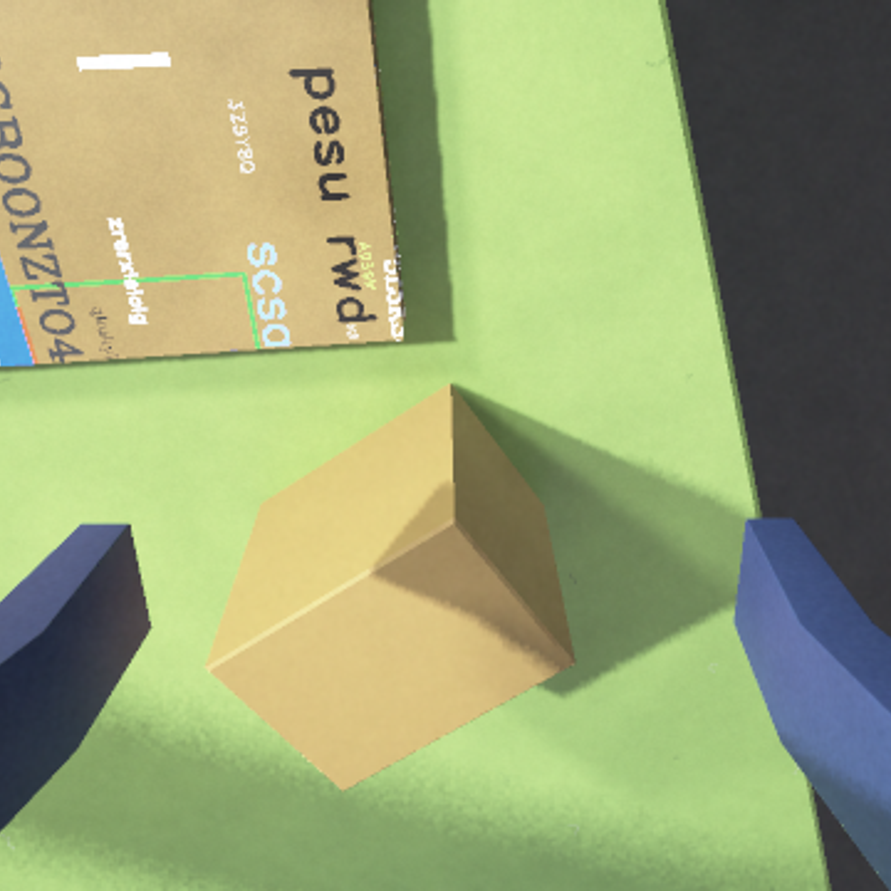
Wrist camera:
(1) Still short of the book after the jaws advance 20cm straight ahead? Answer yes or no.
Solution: No
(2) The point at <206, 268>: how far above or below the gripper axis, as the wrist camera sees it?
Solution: 2.5cm up
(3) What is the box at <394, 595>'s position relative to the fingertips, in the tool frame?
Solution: 1.4cm to the left / 3.2cm down / 4.2cm forward
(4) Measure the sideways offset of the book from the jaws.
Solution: 8.7cm to the left
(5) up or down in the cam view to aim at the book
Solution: Up
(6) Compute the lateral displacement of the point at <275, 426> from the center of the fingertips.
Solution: 5.2cm to the left
